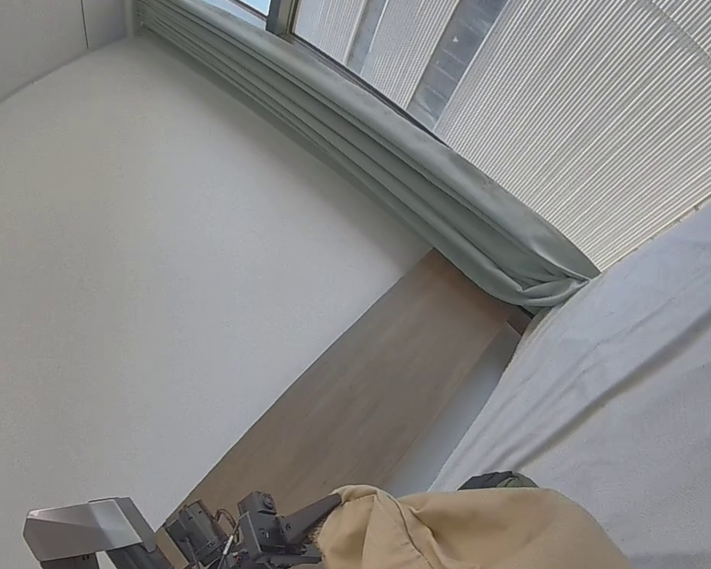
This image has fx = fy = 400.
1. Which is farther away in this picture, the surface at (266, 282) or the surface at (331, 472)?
surface at (266, 282)
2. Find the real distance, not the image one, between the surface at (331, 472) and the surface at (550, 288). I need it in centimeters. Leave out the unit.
95
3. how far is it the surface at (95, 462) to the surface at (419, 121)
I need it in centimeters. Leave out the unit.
154
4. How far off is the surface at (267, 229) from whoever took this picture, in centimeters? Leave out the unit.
147
